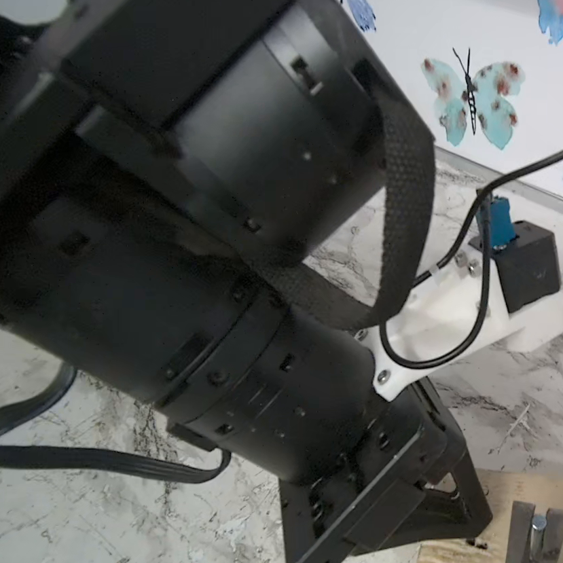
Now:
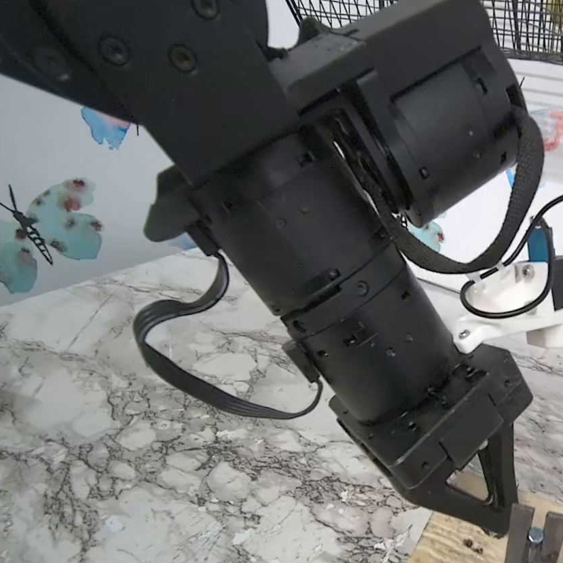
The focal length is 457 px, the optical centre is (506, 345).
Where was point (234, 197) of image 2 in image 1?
moved
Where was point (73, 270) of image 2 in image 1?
hidden
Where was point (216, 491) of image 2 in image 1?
hidden
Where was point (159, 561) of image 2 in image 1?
[228, 511]
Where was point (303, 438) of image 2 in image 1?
hidden
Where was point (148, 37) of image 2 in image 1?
moved
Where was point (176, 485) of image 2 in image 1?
hidden
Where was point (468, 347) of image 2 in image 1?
moved
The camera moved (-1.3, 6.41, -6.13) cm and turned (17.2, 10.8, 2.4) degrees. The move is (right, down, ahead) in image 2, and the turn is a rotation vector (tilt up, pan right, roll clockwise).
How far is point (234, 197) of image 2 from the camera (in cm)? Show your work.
In image 1: it moved, so can't triangulate
Depth by eye ≈ 14.9 cm
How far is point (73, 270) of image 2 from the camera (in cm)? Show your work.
In image 1: hidden, so can't triangulate
Depth by eye ≈ 57.2 cm
